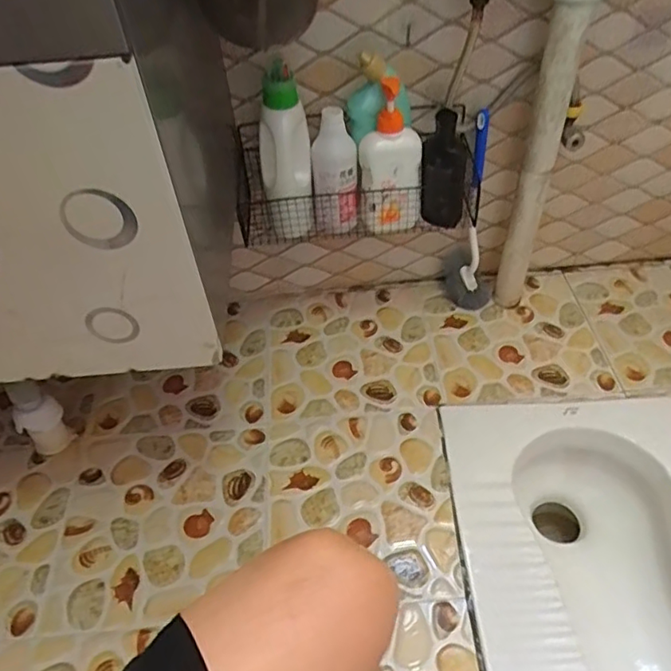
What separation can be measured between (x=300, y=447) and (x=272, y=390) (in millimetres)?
123

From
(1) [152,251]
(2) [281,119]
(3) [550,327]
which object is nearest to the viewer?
(1) [152,251]

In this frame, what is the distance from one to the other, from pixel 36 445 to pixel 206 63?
2.131 ft

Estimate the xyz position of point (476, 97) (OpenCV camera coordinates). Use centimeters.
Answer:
(21.3, -36.0, 86.5)

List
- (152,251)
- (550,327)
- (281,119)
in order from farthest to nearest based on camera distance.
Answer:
1. (550,327)
2. (281,119)
3. (152,251)

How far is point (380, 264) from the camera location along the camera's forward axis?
1.104m

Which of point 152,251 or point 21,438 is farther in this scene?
point 21,438

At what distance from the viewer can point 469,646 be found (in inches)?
27.81

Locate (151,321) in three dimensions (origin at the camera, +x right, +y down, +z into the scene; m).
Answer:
(-0.180, -0.014, 0.558)

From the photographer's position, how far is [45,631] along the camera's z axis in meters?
0.745

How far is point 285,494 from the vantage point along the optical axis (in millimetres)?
853

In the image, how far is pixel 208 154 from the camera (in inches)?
34.48

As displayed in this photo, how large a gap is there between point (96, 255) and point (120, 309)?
0.196 ft

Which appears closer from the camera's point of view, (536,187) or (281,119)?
(281,119)

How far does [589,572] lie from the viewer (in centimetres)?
90.6

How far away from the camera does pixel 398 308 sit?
1.096 m

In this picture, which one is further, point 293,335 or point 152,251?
point 293,335

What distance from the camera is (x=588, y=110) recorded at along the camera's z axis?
89.2 centimetres

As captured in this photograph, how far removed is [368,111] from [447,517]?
22.85 inches

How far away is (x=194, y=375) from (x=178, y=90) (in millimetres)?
477

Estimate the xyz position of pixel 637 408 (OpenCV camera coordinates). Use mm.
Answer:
(488, 118, 921)

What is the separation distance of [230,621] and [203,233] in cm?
59.0

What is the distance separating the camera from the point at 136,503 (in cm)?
85.6
